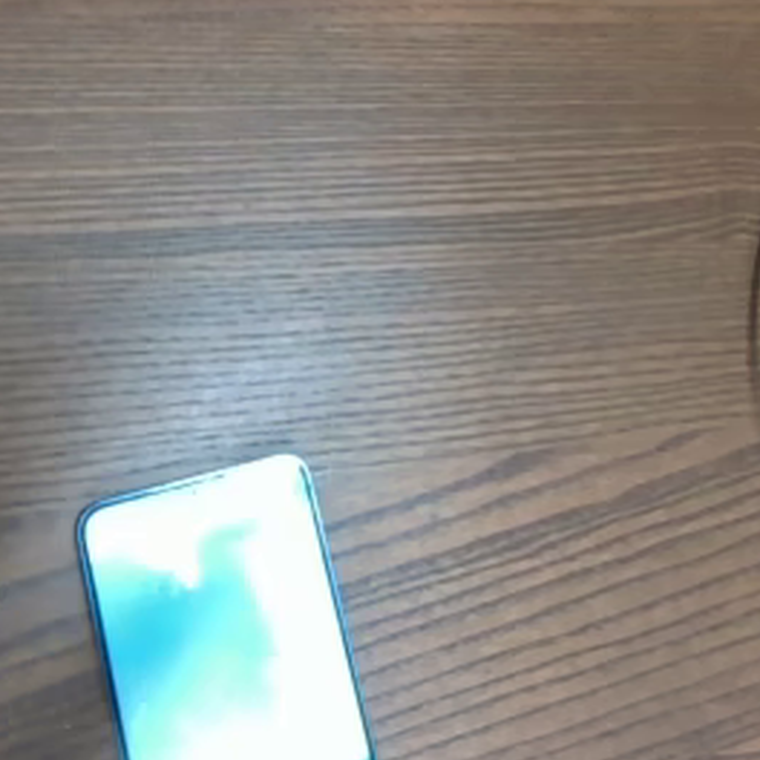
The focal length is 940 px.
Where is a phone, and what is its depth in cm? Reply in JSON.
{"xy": [208, 571], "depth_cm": 30.0}
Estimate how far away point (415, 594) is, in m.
0.33
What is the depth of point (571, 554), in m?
0.35
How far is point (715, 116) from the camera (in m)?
0.43
